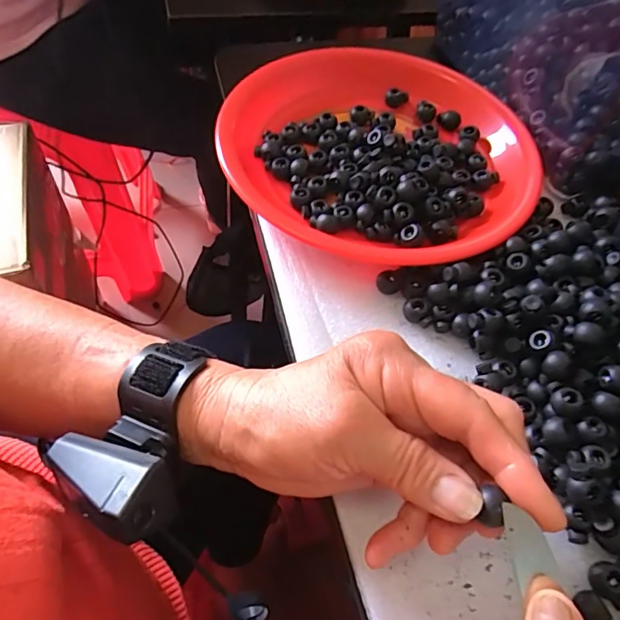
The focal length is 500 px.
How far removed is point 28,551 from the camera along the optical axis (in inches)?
7.49

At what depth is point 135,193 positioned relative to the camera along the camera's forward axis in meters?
1.346

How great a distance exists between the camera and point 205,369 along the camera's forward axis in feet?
0.807

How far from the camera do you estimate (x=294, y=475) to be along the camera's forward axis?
215mm

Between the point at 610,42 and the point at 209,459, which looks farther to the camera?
the point at 610,42

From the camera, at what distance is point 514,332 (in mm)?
295

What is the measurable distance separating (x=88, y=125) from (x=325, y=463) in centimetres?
79.9

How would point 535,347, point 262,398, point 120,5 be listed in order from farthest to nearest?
1. point 120,5
2. point 535,347
3. point 262,398

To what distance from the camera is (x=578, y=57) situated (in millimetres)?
386

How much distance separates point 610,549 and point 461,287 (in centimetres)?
15.3

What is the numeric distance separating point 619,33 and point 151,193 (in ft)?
3.917

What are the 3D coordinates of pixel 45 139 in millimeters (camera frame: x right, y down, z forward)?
(-429, -275, 814)

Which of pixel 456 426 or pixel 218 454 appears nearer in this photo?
pixel 456 426

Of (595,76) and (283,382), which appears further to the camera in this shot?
(595,76)

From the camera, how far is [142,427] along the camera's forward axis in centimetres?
24.5

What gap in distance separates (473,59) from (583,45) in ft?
0.311

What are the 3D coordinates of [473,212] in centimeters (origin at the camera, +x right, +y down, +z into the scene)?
(11.4, -6.8, 35.5)

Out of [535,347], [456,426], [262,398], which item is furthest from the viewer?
[535,347]

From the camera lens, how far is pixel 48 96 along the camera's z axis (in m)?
0.775

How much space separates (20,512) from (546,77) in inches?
16.77

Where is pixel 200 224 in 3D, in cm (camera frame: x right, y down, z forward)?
(-29.1, -22.9, 134.5)

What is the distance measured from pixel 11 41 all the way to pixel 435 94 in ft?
2.096

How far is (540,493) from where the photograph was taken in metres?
0.191
